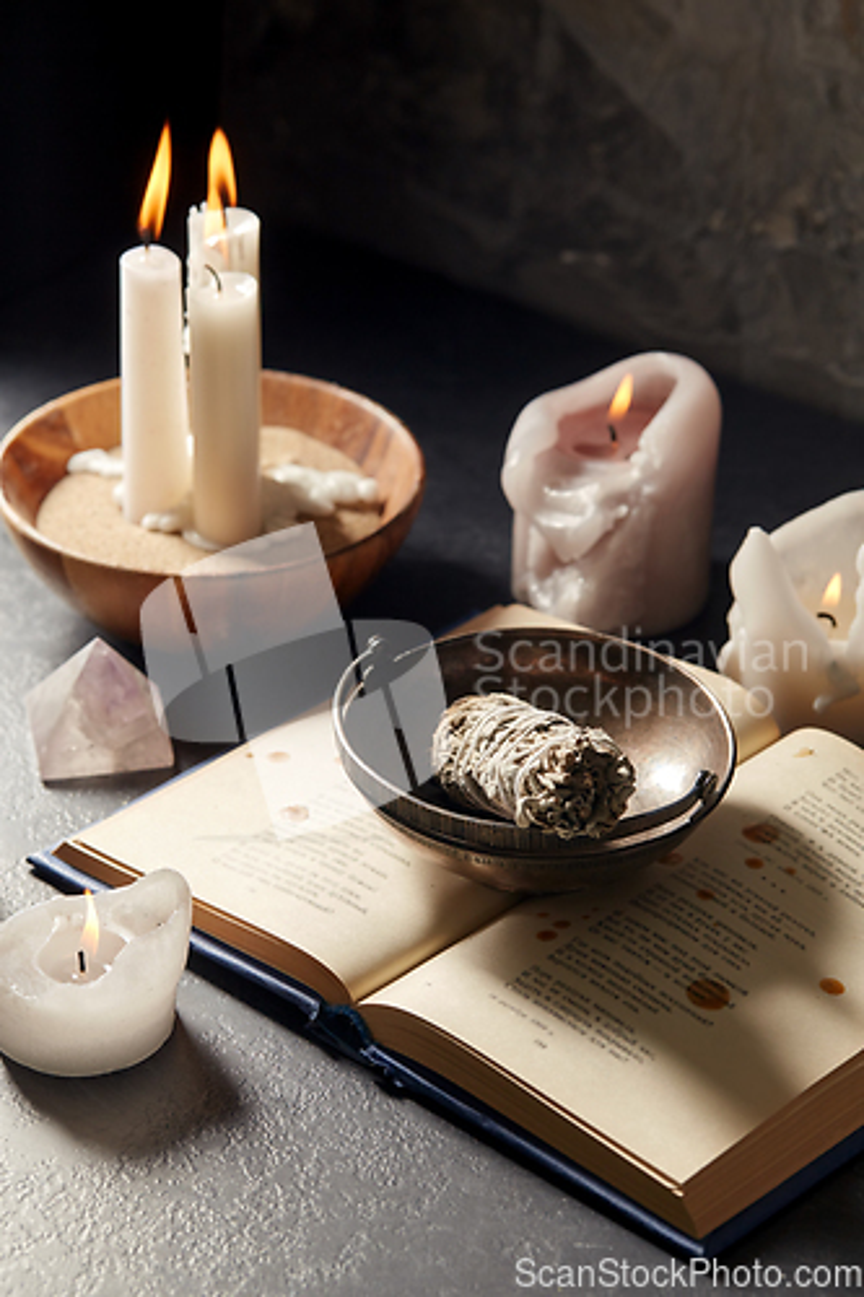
Prompt: How far does the sage smudge bundle @ (530, 766) lie from the point of view of this shot in cm? Tell me briefly.
Response: 62.3cm, roughly.

Prompt: What's the depth of the white candle stub @ (616, 496) in this frame in cm? Tell me briefly.
Response: Its depth is about 78.5cm.

Prompt: For my depth test, please say which of the white candle @ (151, 367) and the surface at (491, 1002) is the farther object. Tell me briefly.
Response: The white candle @ (151, 367) is more distant.

Prompt: How far is the tall white pillar candle @ (227, 408) from where the picture was taken in cm? Tell me briefly.
Response: Estimated at 76.3cm.

